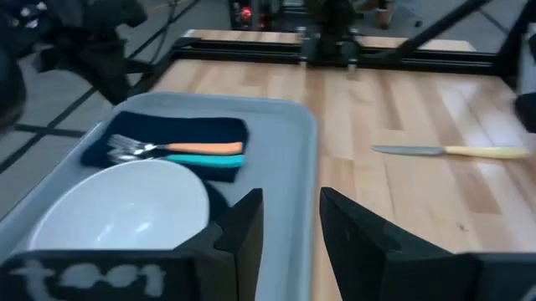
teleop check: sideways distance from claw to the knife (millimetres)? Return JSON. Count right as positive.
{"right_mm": 323}
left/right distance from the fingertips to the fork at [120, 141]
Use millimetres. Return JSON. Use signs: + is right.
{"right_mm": -244}
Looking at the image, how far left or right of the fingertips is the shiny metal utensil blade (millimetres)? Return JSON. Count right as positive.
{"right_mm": 208}
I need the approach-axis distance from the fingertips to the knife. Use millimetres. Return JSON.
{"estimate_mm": 277}
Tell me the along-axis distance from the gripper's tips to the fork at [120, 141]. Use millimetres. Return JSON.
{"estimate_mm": 301}
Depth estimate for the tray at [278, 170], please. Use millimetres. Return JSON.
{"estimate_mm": 391}
